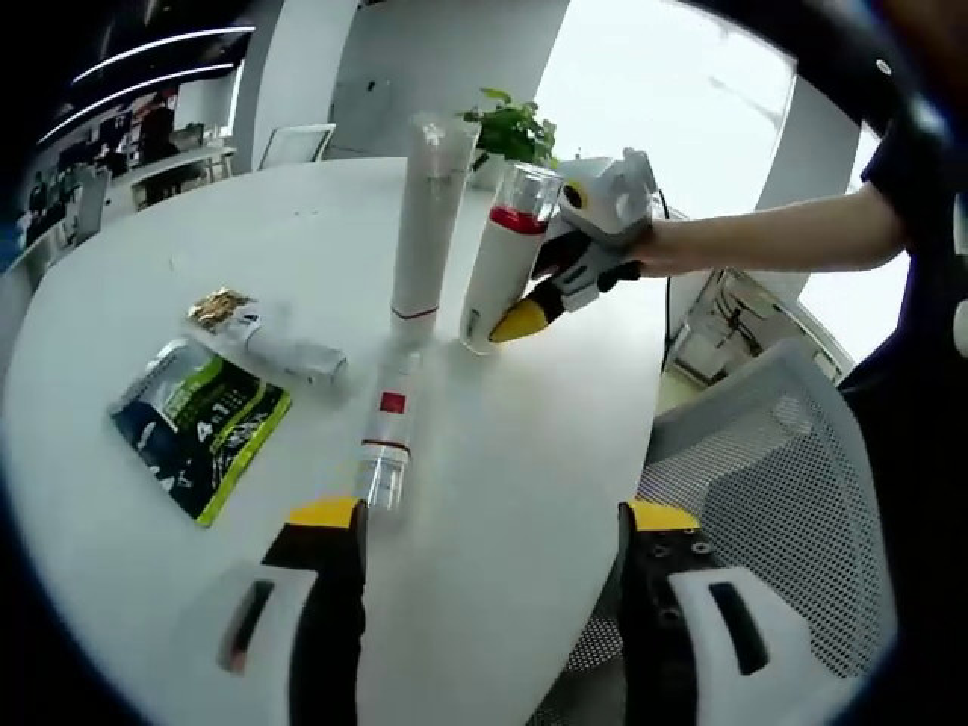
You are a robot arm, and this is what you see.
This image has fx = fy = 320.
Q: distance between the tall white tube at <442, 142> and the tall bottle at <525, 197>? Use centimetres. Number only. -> 6.8
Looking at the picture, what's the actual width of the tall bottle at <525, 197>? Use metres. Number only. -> 0.044
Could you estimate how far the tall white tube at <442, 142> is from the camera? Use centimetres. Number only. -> 17.1
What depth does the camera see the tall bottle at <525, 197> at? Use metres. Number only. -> 0.198
